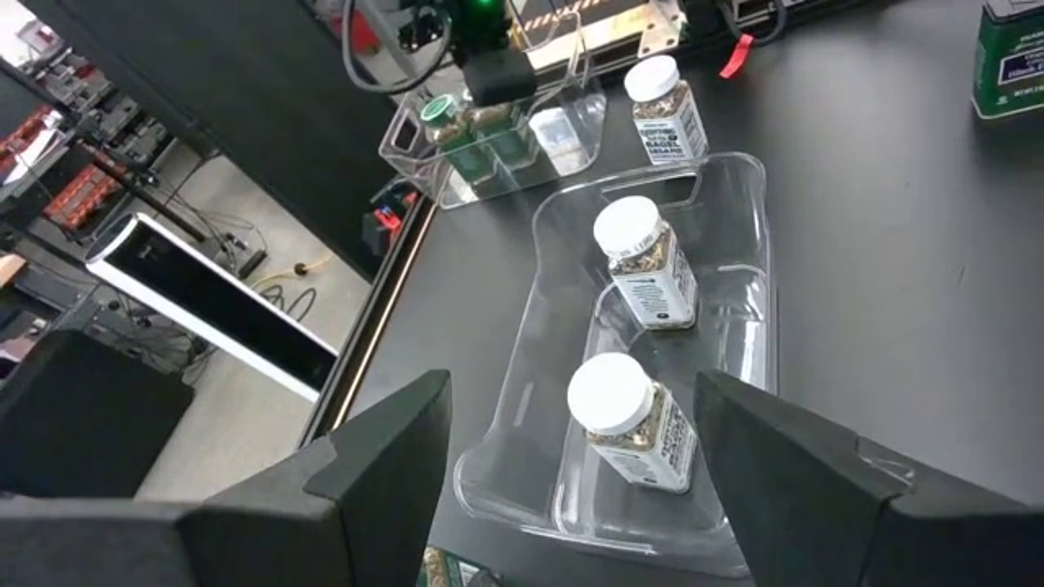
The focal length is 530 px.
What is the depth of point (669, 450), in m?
0.307
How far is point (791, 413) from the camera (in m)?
0.083
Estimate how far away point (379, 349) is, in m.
0.587
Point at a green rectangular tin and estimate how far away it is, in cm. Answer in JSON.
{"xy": [1008, 51], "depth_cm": 34.8}
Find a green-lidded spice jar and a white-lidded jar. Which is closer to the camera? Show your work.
Green-lidded spice jar: pixel (451, 136), depth ≈ 61.3 cm
White-lidded jar: pixel (628, 414), depth ≈ 27.4 cm
Depths: 27.4 < 61.3
Answer: white-lidded jar
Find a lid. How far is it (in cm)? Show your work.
Location: (610, 383)
Endpoints: (581, 424), (639, 365)
Apparent size = sqrt((639 - 581)^2 + (424 - 365)^2) = 83 px
Real size ≈ 4.5 cm
Depth = focal length * real size / apparent size = 530 * 4.5 / 83 = 28.7 cm
